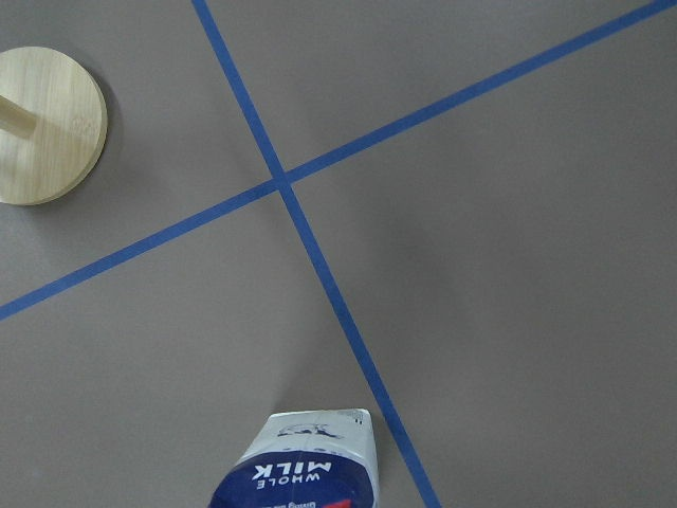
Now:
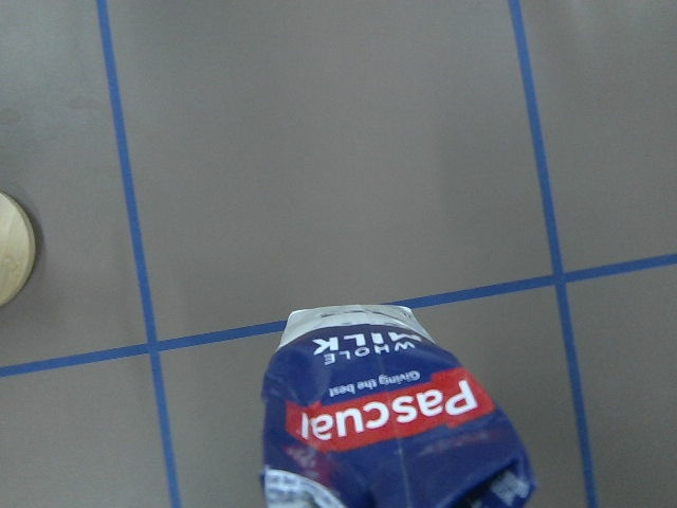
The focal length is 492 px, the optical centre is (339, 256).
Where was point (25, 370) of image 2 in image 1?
[131, 257]
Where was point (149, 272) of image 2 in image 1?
[253, 94]
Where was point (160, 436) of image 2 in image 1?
[321, 287]
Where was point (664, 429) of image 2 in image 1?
out of view
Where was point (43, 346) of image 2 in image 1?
[146, 221]
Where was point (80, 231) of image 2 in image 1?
[158, 72]
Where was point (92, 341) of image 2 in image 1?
[205, 196]
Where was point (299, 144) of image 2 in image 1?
out of view
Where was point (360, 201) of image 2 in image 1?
out of view
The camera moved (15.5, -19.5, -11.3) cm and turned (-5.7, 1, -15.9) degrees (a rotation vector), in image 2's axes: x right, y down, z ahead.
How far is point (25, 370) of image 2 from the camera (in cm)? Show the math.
Match in image 1: (131, 257)
Lens distortion: small
With the camera's turn undone = (131, 257) rotated by (5.7, -1, 15.9) degrees = (133, 149)
Parallax in y = 149 - 370 = -221 px
Pixels from centre = 149 - 256 = -107 px
Depth = (focal length × move down - pixels from centre × move ahead) / parallax = (492 × (-19.5) - (-107) × (-11.3)) / (-221) = (-9594 - 1209.1) / (-221) = -10803.1 / (-221) = 48.9 cm
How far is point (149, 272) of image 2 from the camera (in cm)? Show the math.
Match in image 1: (253, 94)
Lens distortion: small
With the camera's turn undone = (253, 94) rotated by (5.7, -1, 15.9) degrees = (297, 18)
Parallax in y = 18 - 272 = -254 px
Pixels from centre = 18 - 256 = -238 px
Depth = (focal length × move down - pixels from centre × move ahead) / parallax = (492 × (-19.5) - (-238) × (-11.3)) / (-254) = (-9594 - 2689.4) / (-254) = -12283.4 / (-254) = 48.4 cm
